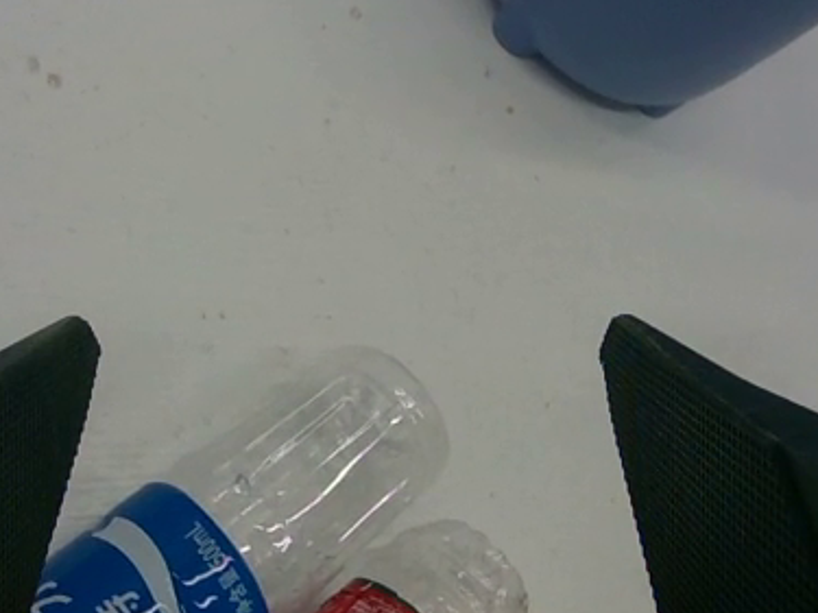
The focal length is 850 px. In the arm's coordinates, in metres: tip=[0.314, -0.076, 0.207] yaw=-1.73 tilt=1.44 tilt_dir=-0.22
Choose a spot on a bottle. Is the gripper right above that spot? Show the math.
Bottle: at (203, 570)
Spot straight below the gripper: (142, 549)
Gap right in the picture ≈ 0.019 m
Gap up in the picture ≈ -0.004 m
Picture right, in the arm's axes = (cos(yaw), sin(yaw)) = (cos(-1.73), sin(-1.73)) = (-0.159, -0.987)
Picture up, in the arm's axes = (-sin(yaw), cos(yaw)) = (0.987, -0.159)
Move = gap right · picture right + gap up · picture up = 0.019 · (-0.159, -0.987) + (-0.004) · (0.987, -0.159) = (-0.007, -0.018) m
Target = tip + move = (0.314, -0.076) + (-0.007, -0.018) = (0.307, -0.094) m
Distance to move = √((-0.007)² + (-0.018)²) = 0.019 m
Lined up (within 0.02 m)? 0.019 < 0.02, so yes
